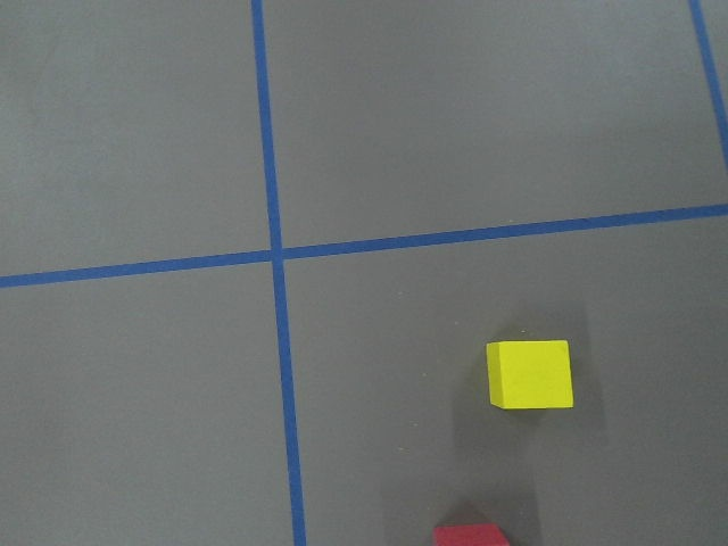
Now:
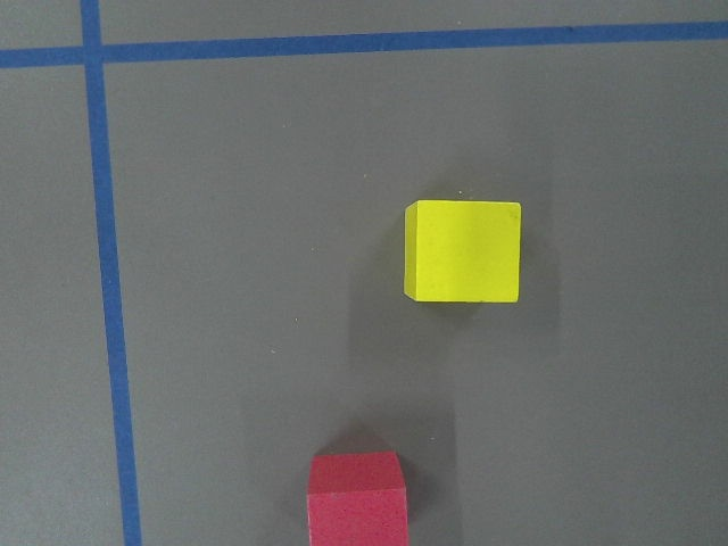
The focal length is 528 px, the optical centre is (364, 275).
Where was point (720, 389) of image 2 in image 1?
out of view
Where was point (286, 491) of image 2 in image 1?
out of view
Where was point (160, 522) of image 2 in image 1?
out of view
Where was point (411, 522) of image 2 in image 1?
out of view
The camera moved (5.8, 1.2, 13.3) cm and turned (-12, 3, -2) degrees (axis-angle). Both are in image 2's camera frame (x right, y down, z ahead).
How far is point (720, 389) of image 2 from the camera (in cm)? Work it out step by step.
Same point in image 1: out of view, so can't triangulate
Depth by eye ≈ 31.7 cm
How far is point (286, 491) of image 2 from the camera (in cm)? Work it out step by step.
Same point in image 1: out of view, so can't triangulate
Depth by eye ≈ 31.2 cm
